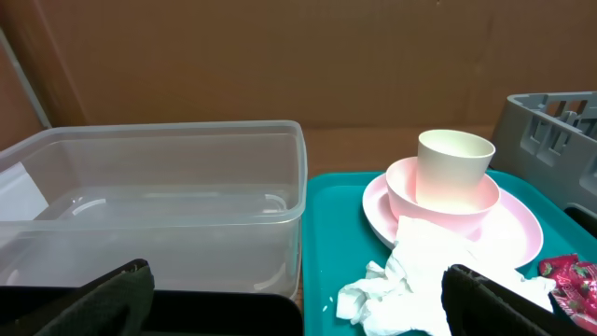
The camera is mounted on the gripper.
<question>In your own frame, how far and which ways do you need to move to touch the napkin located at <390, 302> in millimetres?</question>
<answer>73 to the right, then 130 down, then 99 forward</answer>
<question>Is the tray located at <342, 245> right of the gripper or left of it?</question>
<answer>right</answer>
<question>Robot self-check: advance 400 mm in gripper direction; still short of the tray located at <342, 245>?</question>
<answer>no</answer>
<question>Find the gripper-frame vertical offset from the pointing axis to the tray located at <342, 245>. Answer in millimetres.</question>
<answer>148 down</answer>
